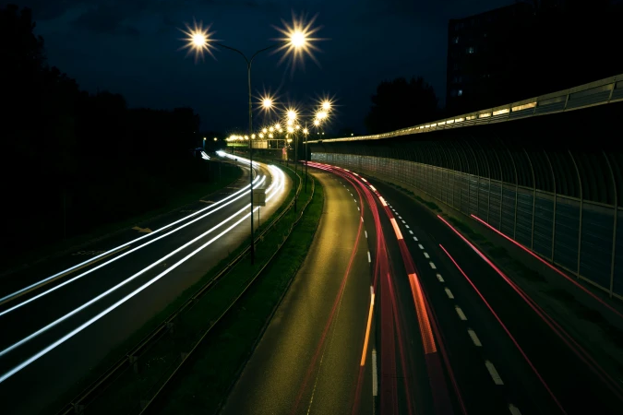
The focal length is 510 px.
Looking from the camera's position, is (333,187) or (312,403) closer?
(312,403)

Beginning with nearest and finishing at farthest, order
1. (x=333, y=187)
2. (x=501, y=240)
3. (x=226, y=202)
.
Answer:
1. (x=501, y=240)
2. (x=226, y=202)
3. (x=333, y=187)

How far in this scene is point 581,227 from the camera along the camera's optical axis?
16.8 meters

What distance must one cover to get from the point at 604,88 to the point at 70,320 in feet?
56.0

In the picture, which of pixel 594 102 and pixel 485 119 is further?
pixel 485 119

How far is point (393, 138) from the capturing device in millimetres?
48928

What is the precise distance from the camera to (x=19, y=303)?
19.0 meters

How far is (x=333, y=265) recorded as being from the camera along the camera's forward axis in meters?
23.9

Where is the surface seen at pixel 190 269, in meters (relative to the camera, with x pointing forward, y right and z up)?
(24.03, -5.70, -2.94)

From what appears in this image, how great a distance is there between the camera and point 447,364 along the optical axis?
487 inches

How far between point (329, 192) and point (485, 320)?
45794 mm

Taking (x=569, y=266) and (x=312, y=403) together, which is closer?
(x=312, y=403)

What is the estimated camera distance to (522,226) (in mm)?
22879

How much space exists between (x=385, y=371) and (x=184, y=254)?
1797 cm

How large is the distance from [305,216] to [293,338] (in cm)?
2611

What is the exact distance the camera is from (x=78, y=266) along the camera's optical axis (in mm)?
24871

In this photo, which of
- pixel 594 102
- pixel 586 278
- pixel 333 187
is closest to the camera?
pixel 594 102

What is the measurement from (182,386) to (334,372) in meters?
3.52

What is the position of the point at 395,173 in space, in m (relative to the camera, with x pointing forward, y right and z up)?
(65.58, 10.86, 4.35)

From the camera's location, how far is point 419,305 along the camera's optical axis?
17.1 metres

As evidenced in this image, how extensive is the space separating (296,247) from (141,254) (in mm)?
8359

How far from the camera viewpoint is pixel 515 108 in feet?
61.3

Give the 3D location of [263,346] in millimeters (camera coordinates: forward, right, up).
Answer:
(13899, -1309, -3795)
